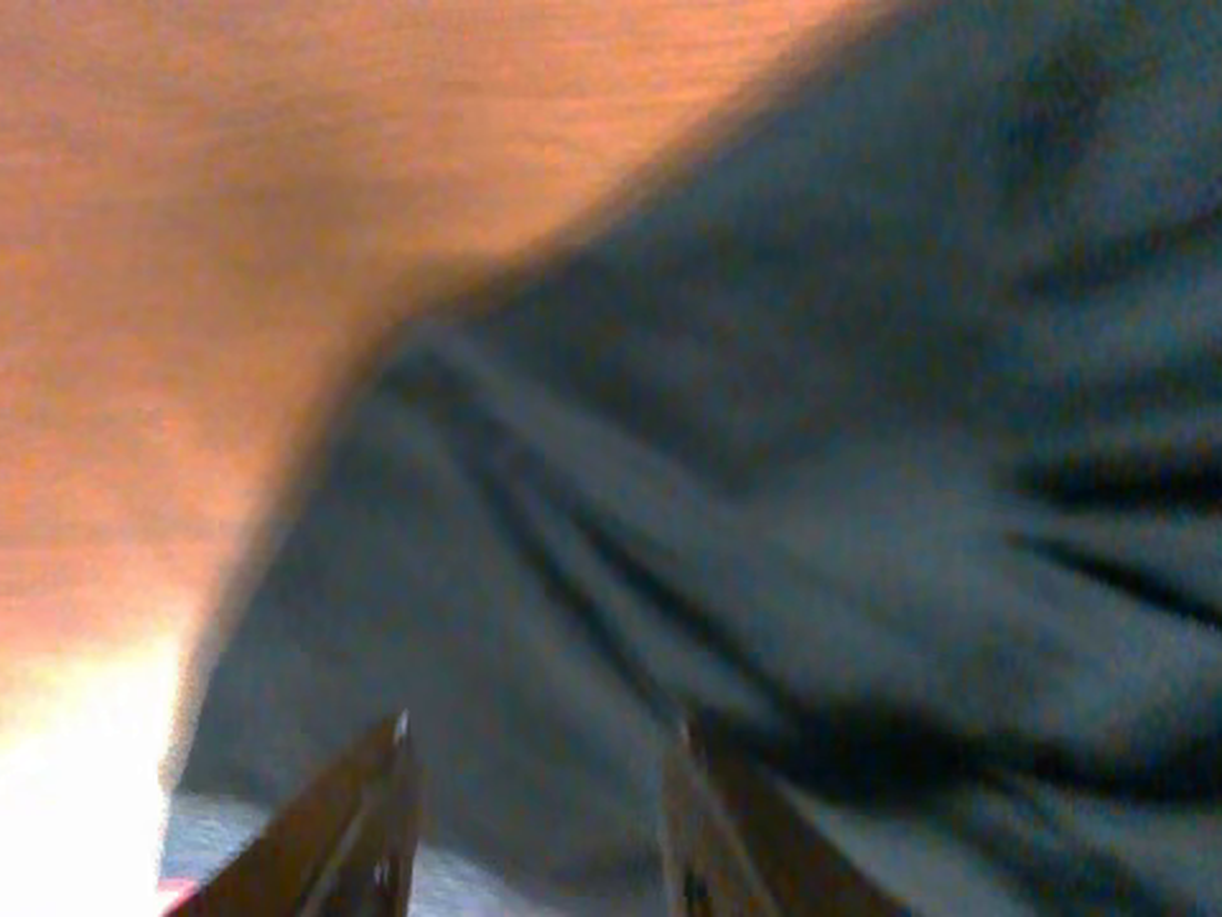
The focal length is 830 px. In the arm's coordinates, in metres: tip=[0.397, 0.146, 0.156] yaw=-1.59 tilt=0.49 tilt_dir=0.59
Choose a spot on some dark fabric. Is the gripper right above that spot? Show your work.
Dark fabric: pixel (869, 472)
Spot straight below the gripper: (698, 553)
Offset right in the image ≈ 0.049 m
Offset up in the image ≈ 0.026 m
Image right, in the arm's axes = (cos(yaw), sin(yaw)) = (cos(-1.59), sin(-1.59)) = (-0.019, -1.000)
Image up, in the arm's axes = (-sin(yaw), cos(yaw)) = (1.000, -0.019)
Move = offset right × image right + offset up × image up = 0.049 × (-0.019, -1.000) + 0.026 × (1.000, -0.019) = (0.025, -0.049) m
Goal = tip + move = (0.397, 0.146) + (0.025, -0.049) = (0.422, 0.097) m
Length of the move = √(0.025² + (-0.049)²) = 0.055 m
Lined up (within 0.02 m)? 0.055 ≥ 0.02, so no
